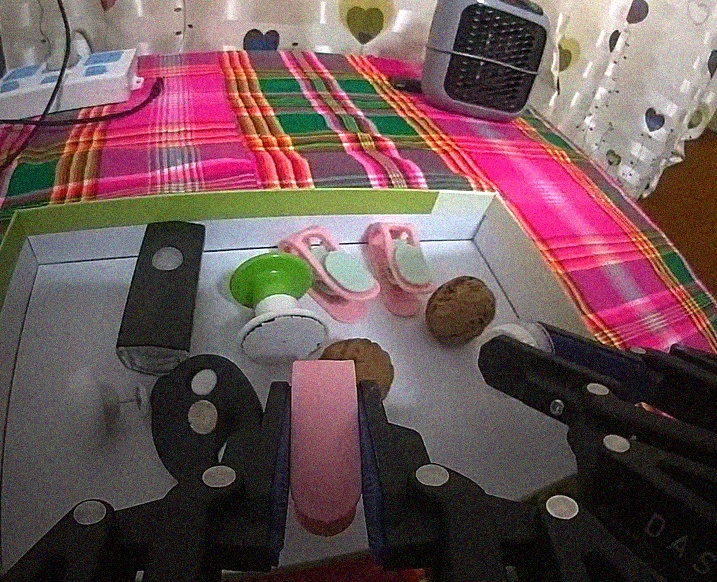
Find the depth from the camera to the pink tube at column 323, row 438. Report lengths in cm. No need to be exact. 10 cm
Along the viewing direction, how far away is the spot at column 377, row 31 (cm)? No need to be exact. 46 cm
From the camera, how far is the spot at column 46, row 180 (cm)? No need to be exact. 20 cm
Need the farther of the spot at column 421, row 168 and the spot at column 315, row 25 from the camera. the spot at column 315, row 25
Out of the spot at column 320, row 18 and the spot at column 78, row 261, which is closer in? the spot at column 78, row 261
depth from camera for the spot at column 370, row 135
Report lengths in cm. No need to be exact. 30 cm
